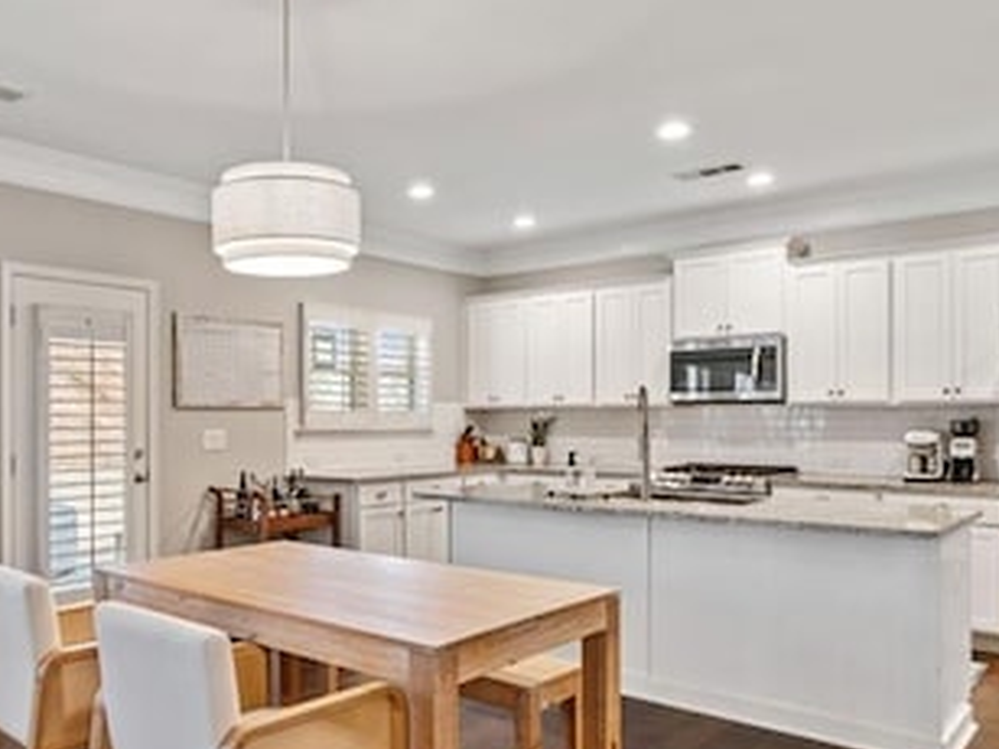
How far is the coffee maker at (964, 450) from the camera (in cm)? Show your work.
Edges: (964, 417), (959, 483)
Real size ~ 37.2 cm
Apparent size = sqrt((964 - 959)**2 + (483 - 417)**2) = 66 px
Focal length ~ 930 px
Depth = focal length * real size / apparent size = 930 * 37.2 / 66 = 524.2 cm
